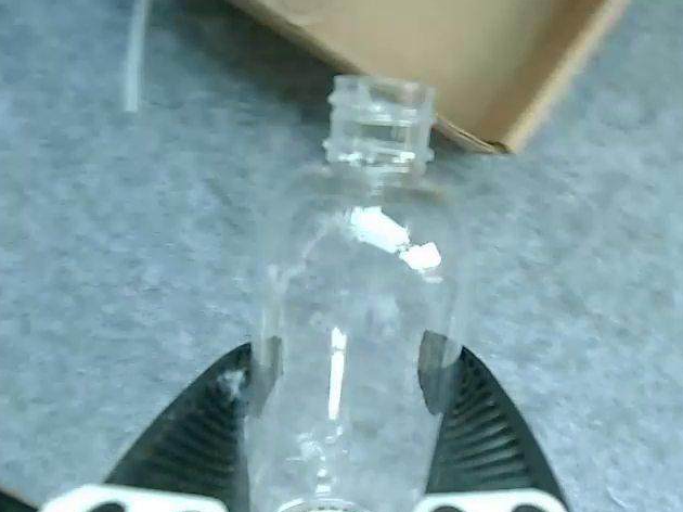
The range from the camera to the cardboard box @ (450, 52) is 0.203 m.
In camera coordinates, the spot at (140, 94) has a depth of 0.208 m.
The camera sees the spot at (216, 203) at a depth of 0.216 m.
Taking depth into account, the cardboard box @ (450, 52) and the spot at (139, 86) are 0.130 m apart.
